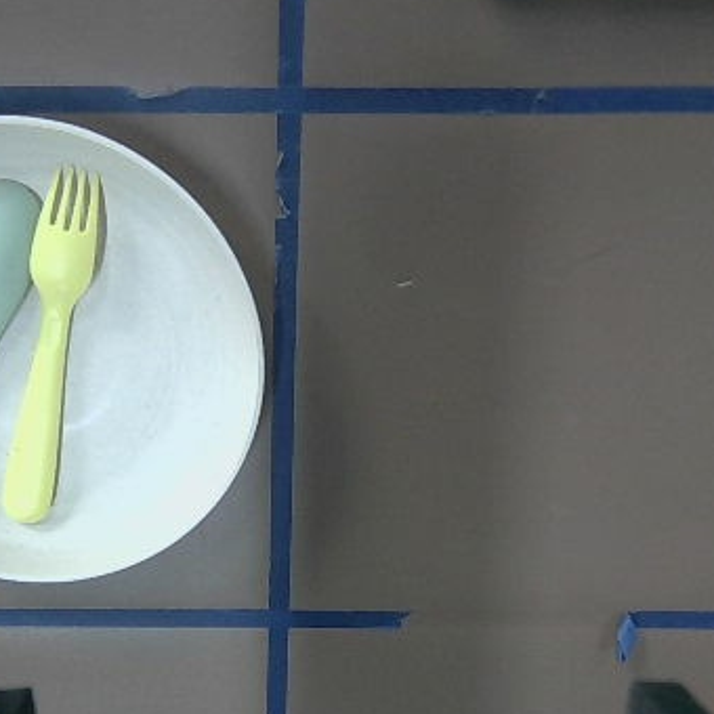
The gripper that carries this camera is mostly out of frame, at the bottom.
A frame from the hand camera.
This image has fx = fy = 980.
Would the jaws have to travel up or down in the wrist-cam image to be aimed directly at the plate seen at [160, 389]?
up
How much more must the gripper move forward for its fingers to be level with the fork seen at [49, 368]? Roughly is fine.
about 27 cm
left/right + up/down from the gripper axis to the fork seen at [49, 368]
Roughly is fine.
11 cm left and 3 cm up
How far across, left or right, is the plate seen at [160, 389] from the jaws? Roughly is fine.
6 cm left
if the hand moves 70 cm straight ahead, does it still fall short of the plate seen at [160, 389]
no
